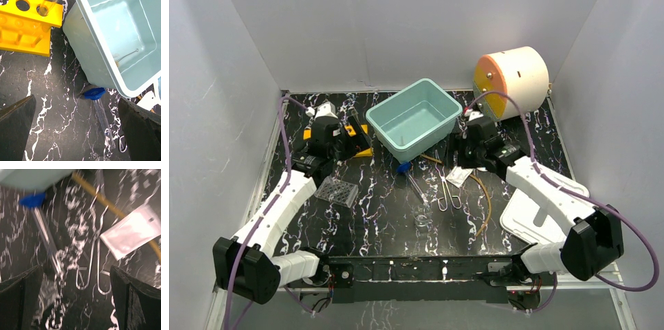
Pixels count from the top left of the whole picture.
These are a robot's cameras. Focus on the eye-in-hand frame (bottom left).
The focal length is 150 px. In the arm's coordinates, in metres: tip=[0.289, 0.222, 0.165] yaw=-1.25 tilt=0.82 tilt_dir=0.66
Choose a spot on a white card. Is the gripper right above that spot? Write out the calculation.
White card: at (131, 231)
Where the gripper would land: (103, 251)
Gap right in the picture ≈ 0.052 m
Gap up in the picture ≈ 0.041 m
Picture right, in the arm's axes = (cos(yaw), sin(yaw)) = (cos(-1.25), sin(-1.25)) = (0.315, -0.949)
Picture up, in the arm's axes = (-sin(yaw), cos(yaw)) = (0.949, 0.315)
Move = gap right × picture right + gap up × picture up = 0.052 × (0.315, -0.949) + 0.041 × (0.949, 0.315) = (0.055, -0.036) m
Goal = tip + move = (0.289, 0.222) + (0.055, -0.036) = (0.344, 0.186) m
Length of the move = √(0.055² + (-0.036)²) = 0.066 m
Lined up (within 0.02 m)? 0.066 ≥ 0.02, so no
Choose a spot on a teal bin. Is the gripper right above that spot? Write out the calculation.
Teal bin: at (7, 179)
Where the gripper would land: (103, 251)
Gap right in the picture ≈ -0.103 m
Gap up in the picture ≈ 0.108 m
Picture right, in the arm's axes = (cos(yaw), sin(yaw)) = (cos(-1.25), sin(-1.25)) = (0.315, -0.949)
Picture up, in the arm's axes = (-sin(yaw), cos(yaw)) = (0.949, 0.315)
Move = gap right × picture right + gap up × picture up = -0.103 × (0.315, -0.949) + 0.108 × (0.949, 0.315) = (0.070, 0.132) m
Goal = tip + move = (0.289, 0.222) + (0.070, 0.132) = (0.359, 0.354) m
Length of the move = √(0.070² + 0.132²) = 0.149 m
Lined up (within 0.02 m)? 0.149 ≥ 0.02, so no
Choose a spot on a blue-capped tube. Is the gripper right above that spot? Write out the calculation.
Blue-capped tube: at (45, 237)
Where the gripper would land: (103, 251)
Gap right in the picture ≈ -0.129 m
Gap up in the picture ≈ 0.028 m
Picture right, in the arm's axes = (cos(yaw), sin(yaw)) = (cos(-1.25), sin(-1.25)) = (0.315, -0.949)
Picture up, in the arm's axes = (-sin(yaw), cos(yaw)) = (0.949, 0.315)
Move = gap right × picture right + gap up × picture up = -0.129 × (0.315, -0.949) + 0.028 × (0.949, 0.315) = (-0.014, 0.131) m
Goal = tip + move = (0.289, 0.222) + (-0.014, 0.131) = (0.275, 0.353) m
Length of the move = √((-0.014)² + 0.131²) = 0.132 m
Lined up (within 0.02 m)? 0.132 ≥ 0.02, so no
